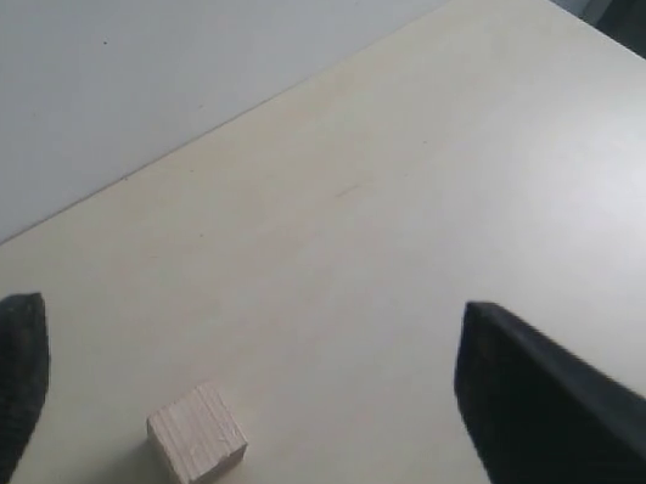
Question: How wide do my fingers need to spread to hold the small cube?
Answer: 5.1 cm.

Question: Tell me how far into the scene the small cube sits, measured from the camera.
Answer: 38.8 cm.

